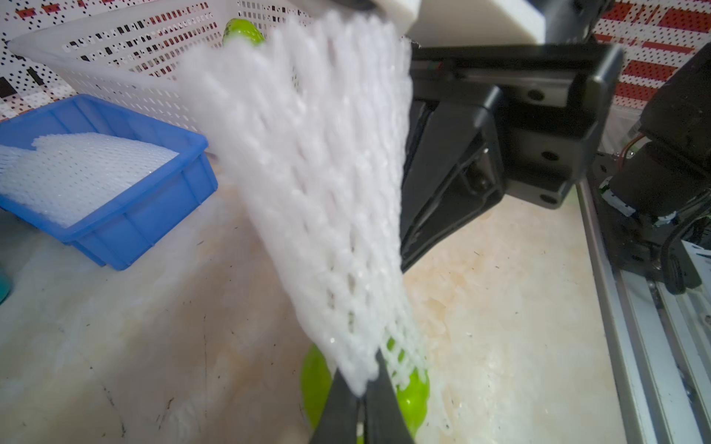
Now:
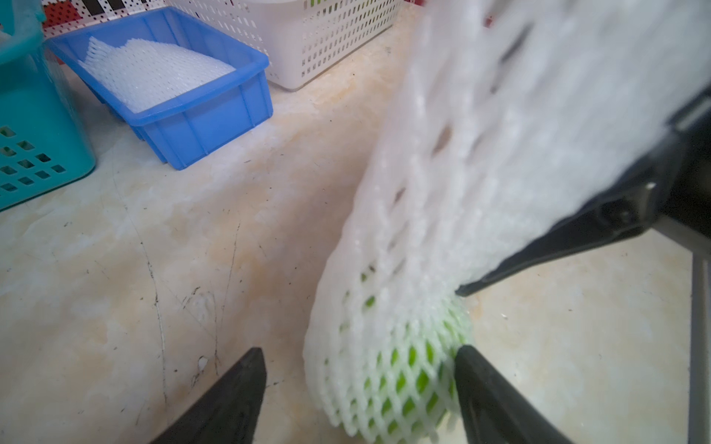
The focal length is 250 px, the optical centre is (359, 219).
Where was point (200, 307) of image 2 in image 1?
[179, 421]
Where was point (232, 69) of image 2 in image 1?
[169, 153]
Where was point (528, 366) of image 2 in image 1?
[497, 373]
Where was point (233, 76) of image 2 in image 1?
[173, 164]
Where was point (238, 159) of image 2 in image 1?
[189, 242]
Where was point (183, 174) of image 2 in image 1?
[128, 273]
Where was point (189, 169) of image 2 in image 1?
[134, 266]
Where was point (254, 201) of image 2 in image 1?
[216, 284]
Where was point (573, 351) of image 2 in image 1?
[526, 348]
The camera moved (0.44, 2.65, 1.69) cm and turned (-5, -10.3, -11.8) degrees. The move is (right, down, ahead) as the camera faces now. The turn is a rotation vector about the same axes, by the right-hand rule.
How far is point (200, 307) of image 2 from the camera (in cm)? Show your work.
Match in image 1: (179, 421)
Lens distortion: small, but non-square pixels can throw off triangulation
Depth ≈ 17.2 cm
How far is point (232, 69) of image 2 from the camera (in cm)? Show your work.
Match in image 1: (169, 153)
Lens distortion: small, but non-square pixels can throw off triangulation
Depth ≈ 27.7 cm
